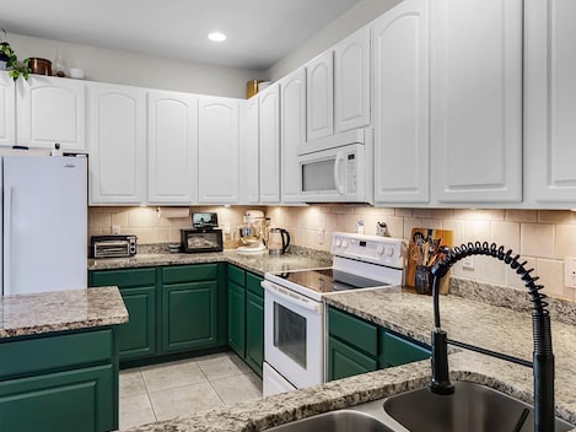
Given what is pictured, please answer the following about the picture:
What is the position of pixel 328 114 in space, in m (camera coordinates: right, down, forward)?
(0.26, -0.66, 2.62)

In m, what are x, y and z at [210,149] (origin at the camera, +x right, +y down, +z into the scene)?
(-0.73, -0.63, 3.79)

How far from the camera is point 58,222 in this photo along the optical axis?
2.95m

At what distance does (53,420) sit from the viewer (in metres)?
1.60

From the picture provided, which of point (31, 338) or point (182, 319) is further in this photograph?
point (182, 319)

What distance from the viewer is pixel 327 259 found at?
332cm

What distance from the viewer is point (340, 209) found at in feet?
10.4

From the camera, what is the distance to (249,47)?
12.1 ft

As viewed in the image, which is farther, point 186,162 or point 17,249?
point 186,162

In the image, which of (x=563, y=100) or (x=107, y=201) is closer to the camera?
(x=563, y=100)

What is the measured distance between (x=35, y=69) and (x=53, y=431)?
9.14 ft

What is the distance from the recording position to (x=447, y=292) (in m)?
2.18

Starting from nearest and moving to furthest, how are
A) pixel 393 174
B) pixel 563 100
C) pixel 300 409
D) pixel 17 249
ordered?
pixel 300 409 → pixel 563 100 → pixel 393 174 → pixel 17 249

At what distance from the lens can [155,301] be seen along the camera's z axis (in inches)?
132

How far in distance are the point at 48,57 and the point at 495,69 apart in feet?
11.7

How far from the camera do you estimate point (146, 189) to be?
356 cm

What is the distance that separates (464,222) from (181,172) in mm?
2497

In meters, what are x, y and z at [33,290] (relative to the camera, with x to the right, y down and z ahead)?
(-1.80, 0.52, 2.89)

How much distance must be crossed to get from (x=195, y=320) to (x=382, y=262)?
6.01 feet

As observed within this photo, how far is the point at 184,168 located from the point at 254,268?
4.15 ft

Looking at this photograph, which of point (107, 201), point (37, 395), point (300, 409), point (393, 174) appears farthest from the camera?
point (107, 201)

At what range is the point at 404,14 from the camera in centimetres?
199

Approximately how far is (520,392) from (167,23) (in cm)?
331
